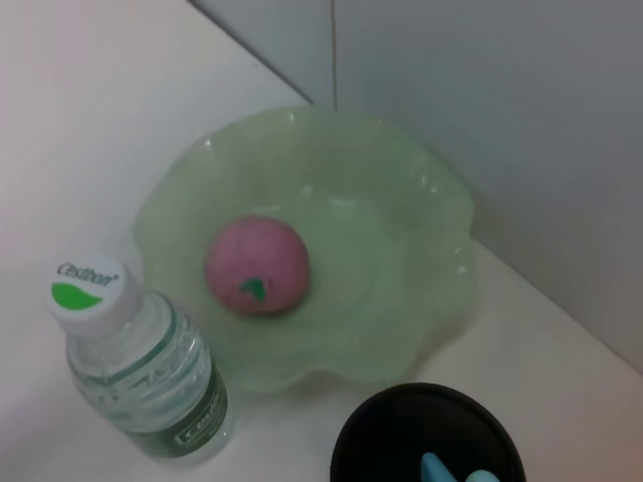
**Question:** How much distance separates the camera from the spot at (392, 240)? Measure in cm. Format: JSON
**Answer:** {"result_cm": 43.9}

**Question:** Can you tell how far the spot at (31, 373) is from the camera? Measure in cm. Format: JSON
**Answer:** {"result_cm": 40.4}

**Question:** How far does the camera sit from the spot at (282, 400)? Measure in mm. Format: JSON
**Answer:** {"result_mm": 388}

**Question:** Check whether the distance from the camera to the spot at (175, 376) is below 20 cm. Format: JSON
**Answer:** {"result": false}

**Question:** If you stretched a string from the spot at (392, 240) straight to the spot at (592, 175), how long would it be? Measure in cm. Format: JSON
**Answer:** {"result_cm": 15.4}

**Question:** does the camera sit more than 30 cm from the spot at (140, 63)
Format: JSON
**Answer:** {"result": true}

